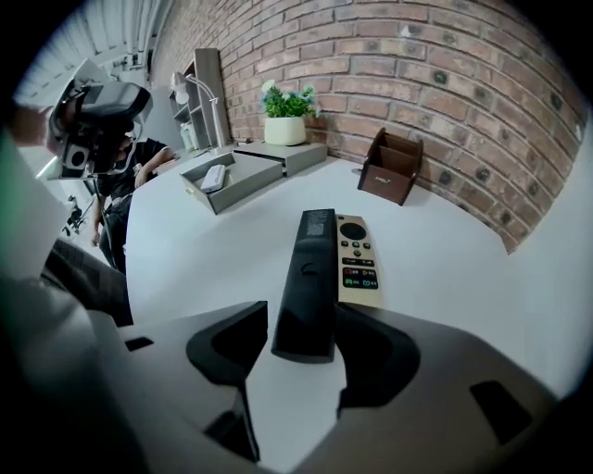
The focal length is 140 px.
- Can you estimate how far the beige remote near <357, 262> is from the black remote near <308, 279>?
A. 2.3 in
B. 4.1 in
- A
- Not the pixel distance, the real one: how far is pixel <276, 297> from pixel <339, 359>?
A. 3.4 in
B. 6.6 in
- A
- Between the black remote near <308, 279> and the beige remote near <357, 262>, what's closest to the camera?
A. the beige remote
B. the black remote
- B
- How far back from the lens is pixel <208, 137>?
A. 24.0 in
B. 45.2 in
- A
